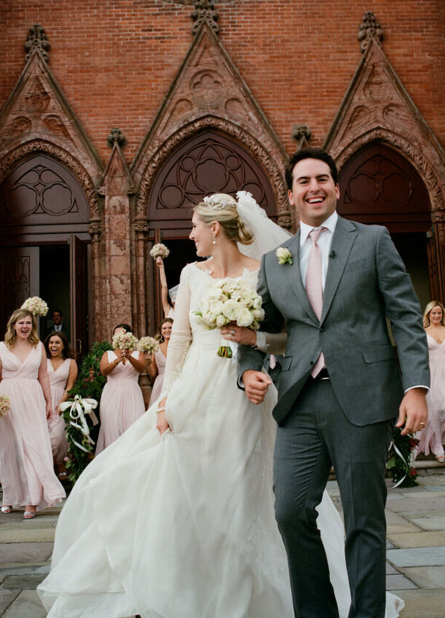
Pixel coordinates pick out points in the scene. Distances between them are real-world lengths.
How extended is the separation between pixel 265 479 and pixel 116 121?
10370 mm

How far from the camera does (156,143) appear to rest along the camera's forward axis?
12709 millimetres

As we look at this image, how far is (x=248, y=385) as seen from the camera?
3235mm

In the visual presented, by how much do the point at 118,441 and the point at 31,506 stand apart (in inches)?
150

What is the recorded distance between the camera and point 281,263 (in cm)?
330

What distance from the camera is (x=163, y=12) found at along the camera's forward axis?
1308 cm

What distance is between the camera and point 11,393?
25.3 feet

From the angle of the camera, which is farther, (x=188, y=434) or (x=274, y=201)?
(x=274, y=201)

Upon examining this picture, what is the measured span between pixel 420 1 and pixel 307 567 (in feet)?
41.6

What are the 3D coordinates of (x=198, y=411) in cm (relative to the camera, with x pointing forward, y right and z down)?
(364, -12, 52)

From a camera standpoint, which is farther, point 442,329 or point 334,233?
point 442,329

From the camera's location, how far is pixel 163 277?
1011 cm

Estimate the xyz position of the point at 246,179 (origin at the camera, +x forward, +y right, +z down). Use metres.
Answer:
(12.95, 0.45, -2.39)

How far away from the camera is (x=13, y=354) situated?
25.9 feet

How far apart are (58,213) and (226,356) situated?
9.91 meters

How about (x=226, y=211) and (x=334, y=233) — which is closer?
(x=334, y=233)

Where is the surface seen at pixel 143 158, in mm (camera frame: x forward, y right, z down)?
(12710, -1440, -2738)

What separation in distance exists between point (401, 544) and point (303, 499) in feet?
9.44

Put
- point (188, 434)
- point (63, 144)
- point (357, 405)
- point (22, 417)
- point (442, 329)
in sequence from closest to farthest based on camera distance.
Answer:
point (357, 405), point (188, 434), point (22, 417), point (442, 329), point (63, 144)

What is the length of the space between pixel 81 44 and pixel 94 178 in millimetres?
2607

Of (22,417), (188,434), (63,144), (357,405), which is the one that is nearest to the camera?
(357,405)

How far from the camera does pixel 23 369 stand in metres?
7.84

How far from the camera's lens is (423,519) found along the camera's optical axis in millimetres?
6454
